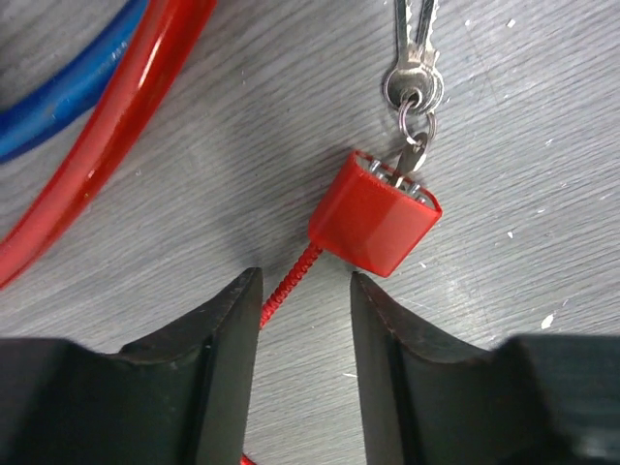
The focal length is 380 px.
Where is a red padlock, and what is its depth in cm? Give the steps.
Location: (369, 222)
Edge pixels: (328, 190), (416, 244)
Span in pixels = sqrt((416 - 328)^2 + (244 - 190)^2) = 103 px
Physical span ≈ 3.3 cm
Distance = focal length * physical span / span in pixels = 380 * 3.3 / 103 = 12.2 cm
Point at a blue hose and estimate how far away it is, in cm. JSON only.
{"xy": [50, 108], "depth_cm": 10.7}
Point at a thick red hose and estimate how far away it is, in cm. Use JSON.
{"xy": [167, 34], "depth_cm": 8.9}
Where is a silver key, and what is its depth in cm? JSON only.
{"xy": [417, 81], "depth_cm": 11.4}
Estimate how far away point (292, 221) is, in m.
0.141
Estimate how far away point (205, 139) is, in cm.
12.3
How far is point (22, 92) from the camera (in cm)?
11.4
